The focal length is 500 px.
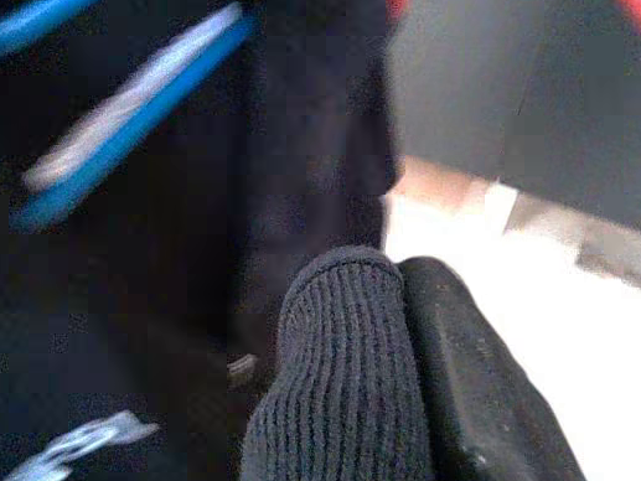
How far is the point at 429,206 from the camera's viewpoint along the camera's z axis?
100.9 centimetres

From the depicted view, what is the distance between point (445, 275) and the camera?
82mm

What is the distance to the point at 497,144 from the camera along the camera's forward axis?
0.69 meters

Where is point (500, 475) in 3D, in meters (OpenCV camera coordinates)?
(0.020, 0.026, 0.056)

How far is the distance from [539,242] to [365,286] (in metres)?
0.96

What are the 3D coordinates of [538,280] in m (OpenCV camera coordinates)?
(0.386, 0.071, 0.899)

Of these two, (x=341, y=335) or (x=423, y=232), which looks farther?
(x=423, y=232)

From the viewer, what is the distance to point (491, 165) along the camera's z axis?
715 mm

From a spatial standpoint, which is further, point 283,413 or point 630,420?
point 630,420

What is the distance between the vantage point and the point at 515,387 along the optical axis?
0.07 m

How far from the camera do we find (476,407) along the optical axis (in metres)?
0.06

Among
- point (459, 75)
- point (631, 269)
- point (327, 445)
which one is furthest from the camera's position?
point (631, 269)

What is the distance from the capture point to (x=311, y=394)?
0.06 metres

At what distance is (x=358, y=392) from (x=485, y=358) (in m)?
0.02

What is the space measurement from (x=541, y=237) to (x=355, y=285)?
3.177ft

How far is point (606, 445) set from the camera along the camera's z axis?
2.383ft

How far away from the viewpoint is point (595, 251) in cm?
93.2

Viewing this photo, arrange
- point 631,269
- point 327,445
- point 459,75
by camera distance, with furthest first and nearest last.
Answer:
point 631,269, point 459,75, point 327,445

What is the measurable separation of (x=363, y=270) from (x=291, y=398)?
0.03 m

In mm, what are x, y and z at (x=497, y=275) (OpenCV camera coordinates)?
(317, 63, 908)

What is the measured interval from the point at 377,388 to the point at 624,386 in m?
0.88

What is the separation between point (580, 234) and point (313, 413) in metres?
1.02
